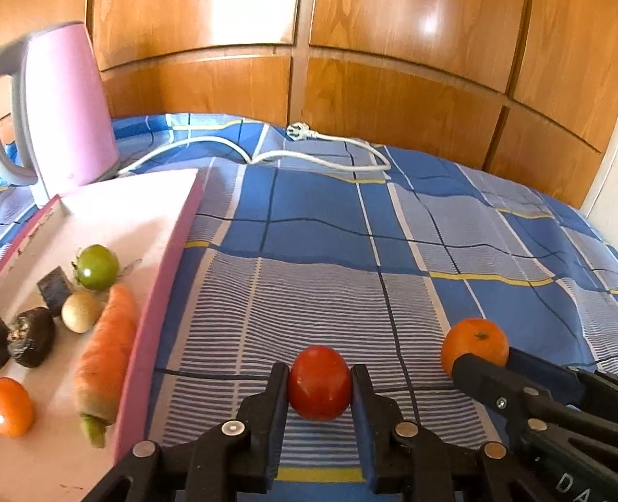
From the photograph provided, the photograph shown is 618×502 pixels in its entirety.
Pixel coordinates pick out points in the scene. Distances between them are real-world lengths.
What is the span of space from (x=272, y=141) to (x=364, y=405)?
39.0cm

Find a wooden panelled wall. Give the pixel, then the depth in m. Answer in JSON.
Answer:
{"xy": [369, 56], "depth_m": 0.398}

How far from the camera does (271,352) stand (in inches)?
6.16

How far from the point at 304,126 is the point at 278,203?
0.240m

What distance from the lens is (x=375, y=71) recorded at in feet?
1.355

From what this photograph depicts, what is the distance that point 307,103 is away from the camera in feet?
1.476

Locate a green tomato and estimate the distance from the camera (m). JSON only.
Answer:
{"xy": [97, 267], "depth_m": 0.164}

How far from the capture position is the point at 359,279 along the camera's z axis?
0.709 ft

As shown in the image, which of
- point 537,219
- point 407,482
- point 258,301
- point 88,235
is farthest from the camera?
point 537,219

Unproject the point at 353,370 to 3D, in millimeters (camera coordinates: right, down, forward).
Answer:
(18, 47, 109)

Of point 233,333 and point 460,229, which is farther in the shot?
point 460,229

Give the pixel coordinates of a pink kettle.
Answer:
(61, 109)

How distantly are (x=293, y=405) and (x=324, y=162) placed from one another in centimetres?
27.6

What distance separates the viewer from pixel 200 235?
0.778 ft

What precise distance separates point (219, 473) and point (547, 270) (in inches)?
14.20

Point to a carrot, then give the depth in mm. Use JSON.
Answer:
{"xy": [107, 359], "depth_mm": 108}

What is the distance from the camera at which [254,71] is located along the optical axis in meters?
0.410

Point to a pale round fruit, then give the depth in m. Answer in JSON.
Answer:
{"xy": [80, 312], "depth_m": 0.139}

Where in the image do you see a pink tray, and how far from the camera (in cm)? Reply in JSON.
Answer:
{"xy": [155, 306], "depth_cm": 14.5}

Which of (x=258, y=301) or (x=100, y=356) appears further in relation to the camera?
(x=258, y=301)

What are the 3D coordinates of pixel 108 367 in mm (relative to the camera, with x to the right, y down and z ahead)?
(-93, 49, 105)

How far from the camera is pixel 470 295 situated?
0.215 m

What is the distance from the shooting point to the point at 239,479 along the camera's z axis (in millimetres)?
57
